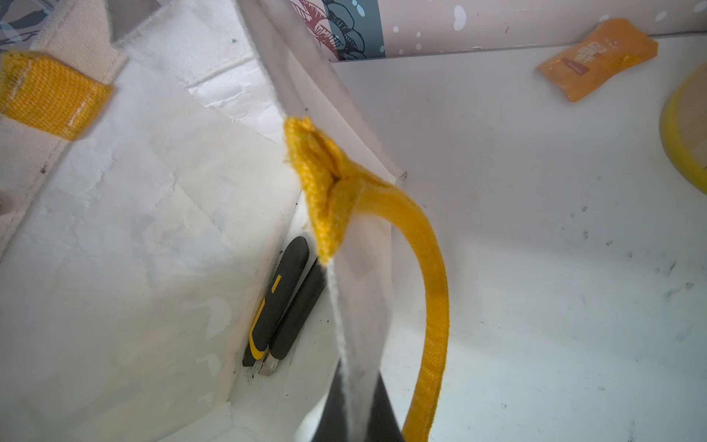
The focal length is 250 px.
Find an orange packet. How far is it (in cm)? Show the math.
Pixel: (617, 46)
Opposite edges: (587, 38), (610, 77)
Apparent span = sqrt((610 - 587)^2 + (77 - 38)^2) = 45 px
True span: about 5.0 cm
Depth = focal length * true span / apparent span = 250 * 5.0 / 45 = 27.8 cm
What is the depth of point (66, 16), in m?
0.110
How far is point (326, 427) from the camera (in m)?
0.061
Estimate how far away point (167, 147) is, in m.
0.178
